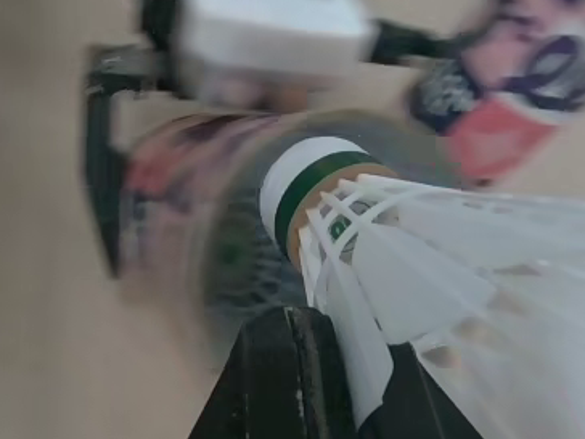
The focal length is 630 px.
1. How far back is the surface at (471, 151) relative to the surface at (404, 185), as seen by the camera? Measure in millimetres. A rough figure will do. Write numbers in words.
one hundred eighty-two millimetres
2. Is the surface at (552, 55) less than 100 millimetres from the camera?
no
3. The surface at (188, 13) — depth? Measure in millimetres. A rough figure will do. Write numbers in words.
one hundred fifty-four millimetres
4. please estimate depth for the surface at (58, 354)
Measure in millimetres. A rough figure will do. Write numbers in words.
two hundred nineteen millimetres
